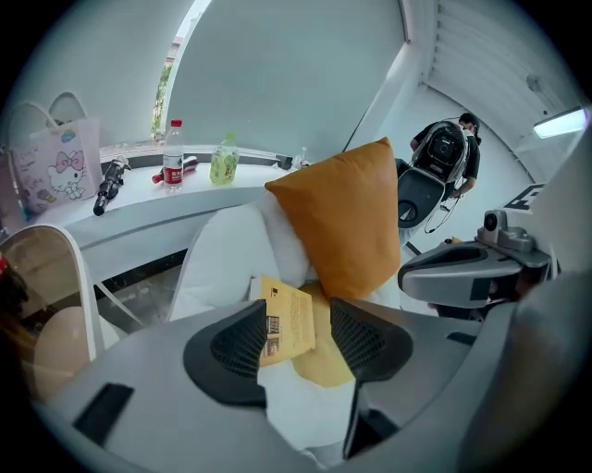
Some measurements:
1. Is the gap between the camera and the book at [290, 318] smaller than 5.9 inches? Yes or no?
no
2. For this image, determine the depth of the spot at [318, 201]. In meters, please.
0.308 meters
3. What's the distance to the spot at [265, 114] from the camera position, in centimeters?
59.1 centimeters
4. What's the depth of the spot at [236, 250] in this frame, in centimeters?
26.4 centimeters
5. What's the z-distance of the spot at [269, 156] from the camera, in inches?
35.4 inches
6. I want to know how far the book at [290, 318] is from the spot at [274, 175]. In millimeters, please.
792 millimeters
